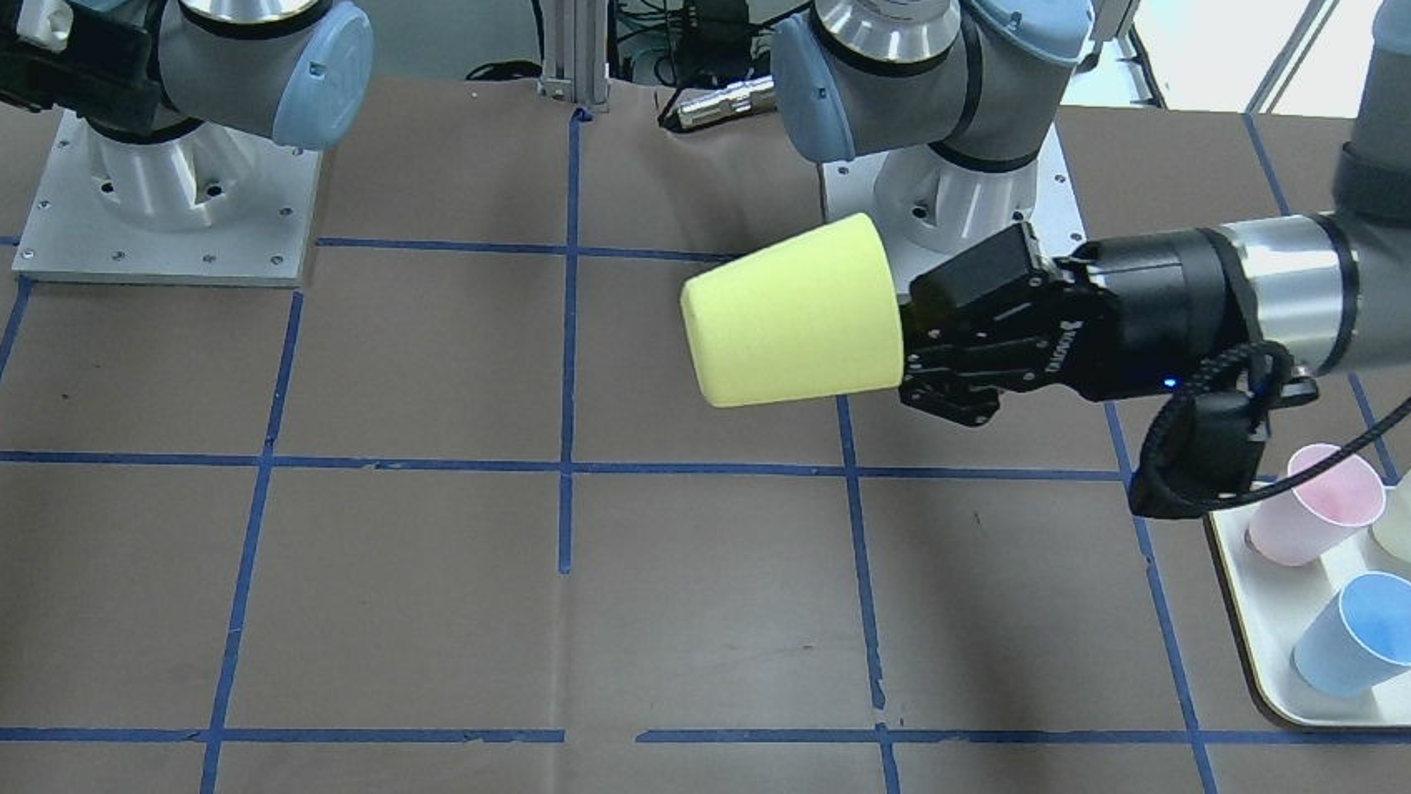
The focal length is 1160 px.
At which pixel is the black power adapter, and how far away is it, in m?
(717, 22), 2.286 m
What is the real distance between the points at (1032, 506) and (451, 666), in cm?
49.6
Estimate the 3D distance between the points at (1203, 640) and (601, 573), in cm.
47.8
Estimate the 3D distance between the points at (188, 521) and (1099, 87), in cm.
203.2
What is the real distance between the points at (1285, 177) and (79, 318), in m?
1.18
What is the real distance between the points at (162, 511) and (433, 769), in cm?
31.9
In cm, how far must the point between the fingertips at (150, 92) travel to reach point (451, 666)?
49.5
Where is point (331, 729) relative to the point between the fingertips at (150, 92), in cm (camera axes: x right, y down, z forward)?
-3.8, 30.6, 39.2
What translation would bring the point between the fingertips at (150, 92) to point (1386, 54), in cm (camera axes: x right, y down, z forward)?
50.1, -2.6, 2.5
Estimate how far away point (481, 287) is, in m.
1.06
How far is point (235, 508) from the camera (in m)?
0.94
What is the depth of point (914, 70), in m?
0.89
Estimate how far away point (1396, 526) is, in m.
0.93
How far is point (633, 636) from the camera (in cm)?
89.5
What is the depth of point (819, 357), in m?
0.49
